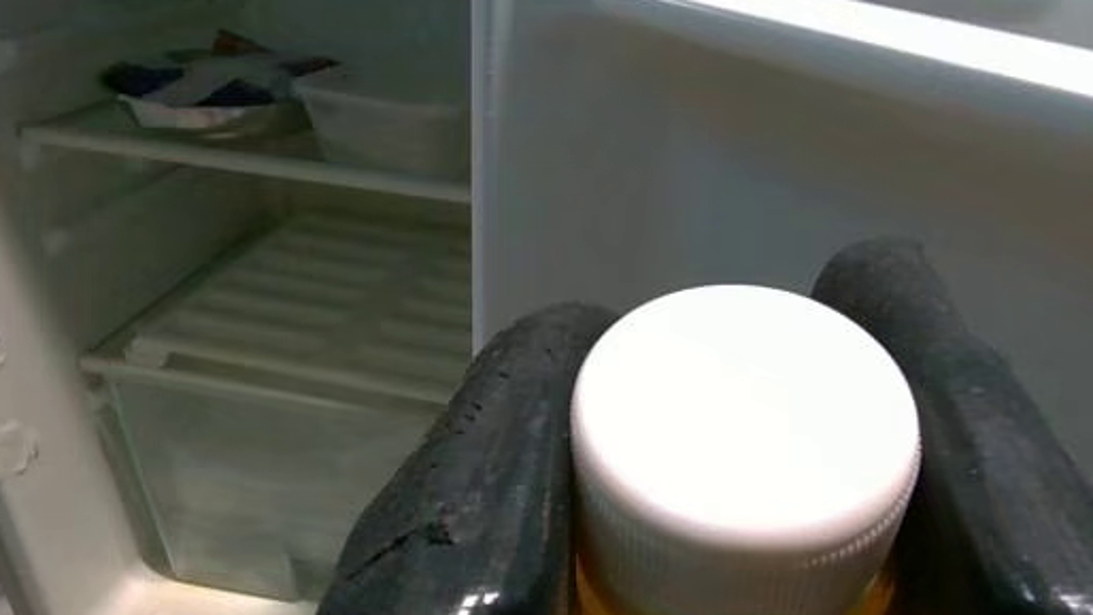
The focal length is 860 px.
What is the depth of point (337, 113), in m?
0.531
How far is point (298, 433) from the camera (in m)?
0.641
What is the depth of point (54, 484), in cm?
63.8
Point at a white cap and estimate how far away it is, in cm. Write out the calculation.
Pixel: (745, 424)
Endpoints: (577, 472), (915, 472)
Apparent size = 915 - 577 = 338 px
Real size ~ 2.6 cm
Depth = focal length * real size / apparent size = 860 * 2.6 / 338 = 6.6 cm
